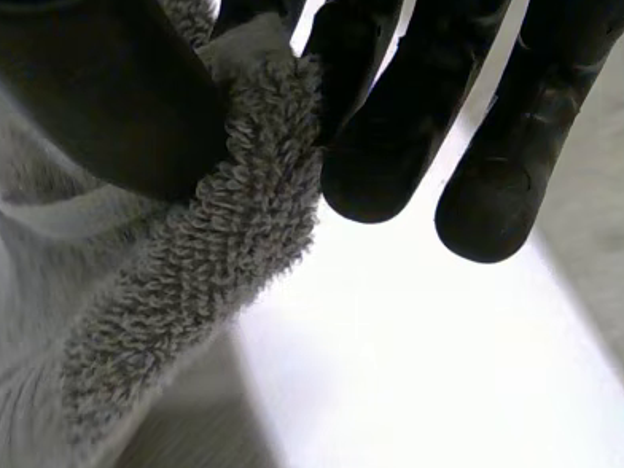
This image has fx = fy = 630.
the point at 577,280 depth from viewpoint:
69.8 cm
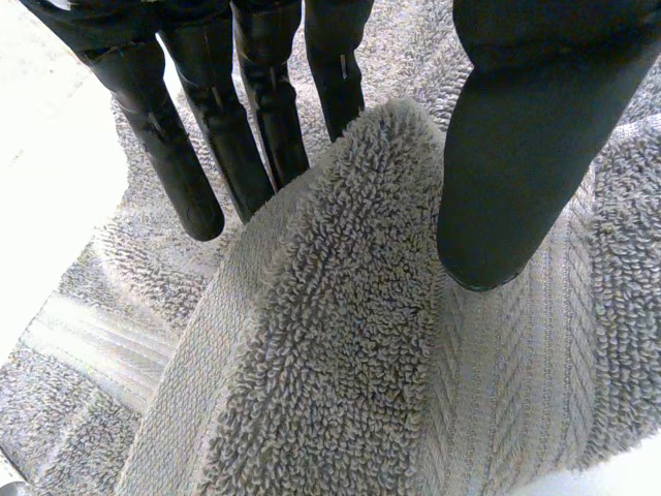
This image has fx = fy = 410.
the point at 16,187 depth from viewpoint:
50.4 cm
